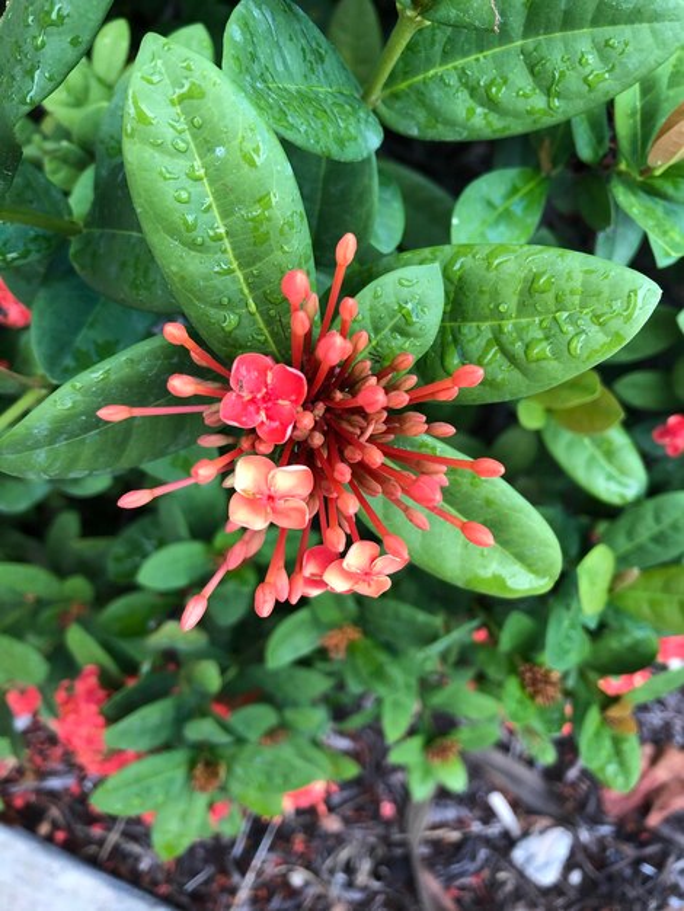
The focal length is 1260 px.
Of the small white stone at 543,856 and the green leaf at 214,198, the camera is closer to the green leaf.
The estimated depth of the ixora flower at 316,450 from the camera is 0.281 m.
The ixora flower at 316,450 is roughly 0.083 m across.
The longest visible dimension of the green leaf at 214,198 is 0.072 m.
From the image, the width of the green leaf at 214,198 is estimated at 0.033 m.
The width across the small white stone at 543,856 works out to 0.031 m.
